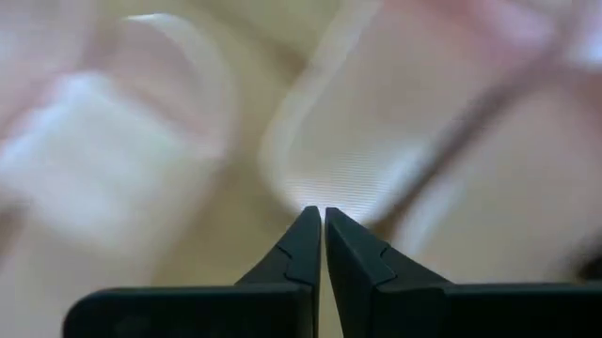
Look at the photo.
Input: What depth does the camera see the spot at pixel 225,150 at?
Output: about 7.4 in
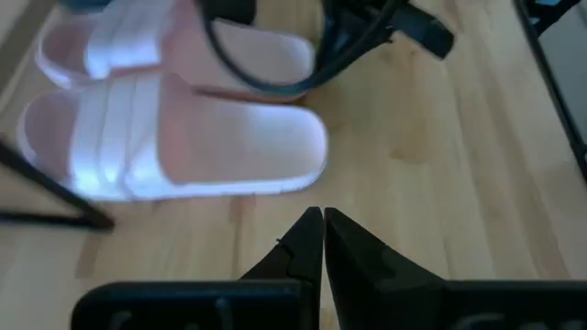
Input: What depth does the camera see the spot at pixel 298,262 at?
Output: about 2.6 in
